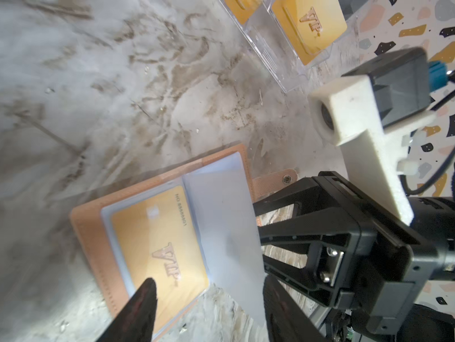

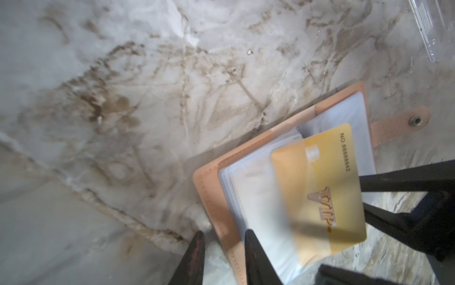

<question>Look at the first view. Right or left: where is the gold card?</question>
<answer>left</answer>
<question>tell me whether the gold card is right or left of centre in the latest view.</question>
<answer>right</answer>
